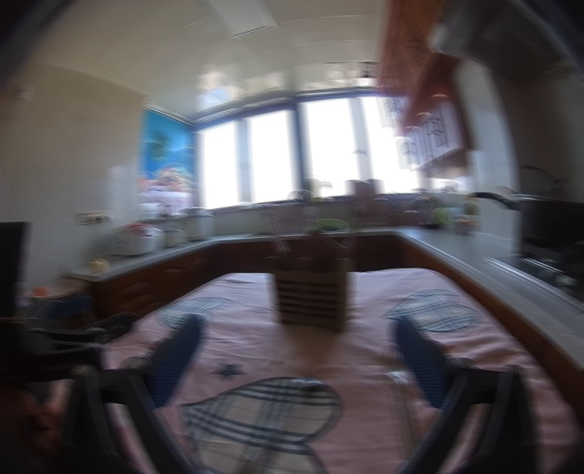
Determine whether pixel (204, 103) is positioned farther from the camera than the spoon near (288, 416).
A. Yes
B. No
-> A. Yes
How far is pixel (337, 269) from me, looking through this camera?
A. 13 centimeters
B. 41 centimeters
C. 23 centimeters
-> B. 41 centimeters
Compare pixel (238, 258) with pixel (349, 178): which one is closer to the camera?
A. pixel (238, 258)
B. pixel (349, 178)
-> A. pixel (238, 258)
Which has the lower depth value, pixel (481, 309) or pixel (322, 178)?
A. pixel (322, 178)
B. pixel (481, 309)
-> B. pixel (481, 309)
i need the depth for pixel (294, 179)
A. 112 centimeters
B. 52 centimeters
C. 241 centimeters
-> C. 241 centimeters
